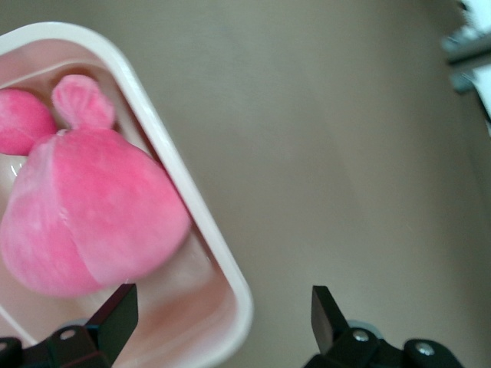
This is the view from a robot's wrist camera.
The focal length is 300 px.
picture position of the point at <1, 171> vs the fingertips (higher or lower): higher
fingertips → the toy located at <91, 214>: 0.160 m
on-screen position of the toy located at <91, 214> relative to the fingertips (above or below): above
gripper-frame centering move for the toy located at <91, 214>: left 0.124 m, up 0.023 m
